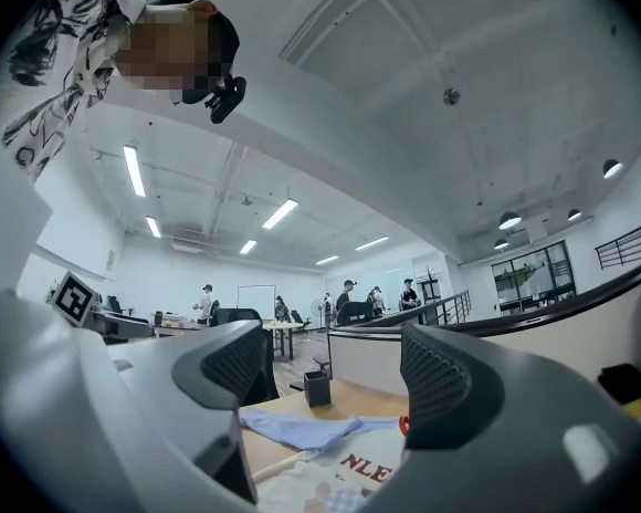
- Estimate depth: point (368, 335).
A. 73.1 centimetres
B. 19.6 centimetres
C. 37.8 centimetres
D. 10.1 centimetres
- A
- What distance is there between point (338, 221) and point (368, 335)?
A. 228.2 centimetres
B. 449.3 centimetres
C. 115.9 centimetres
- B
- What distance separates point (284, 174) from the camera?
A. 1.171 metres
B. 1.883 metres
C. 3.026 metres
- C
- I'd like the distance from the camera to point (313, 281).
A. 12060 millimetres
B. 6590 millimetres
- B
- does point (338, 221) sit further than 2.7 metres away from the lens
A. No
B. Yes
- B
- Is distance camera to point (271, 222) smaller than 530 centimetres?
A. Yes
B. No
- A
